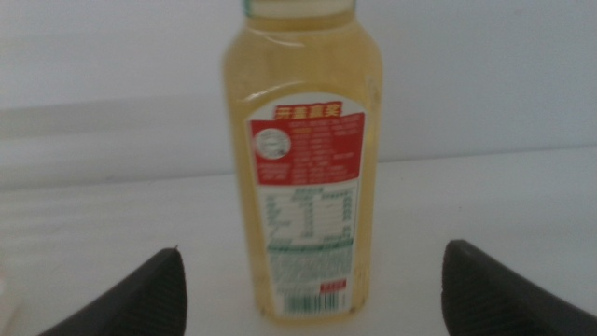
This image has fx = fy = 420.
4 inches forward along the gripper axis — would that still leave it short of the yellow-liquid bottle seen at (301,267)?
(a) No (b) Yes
a
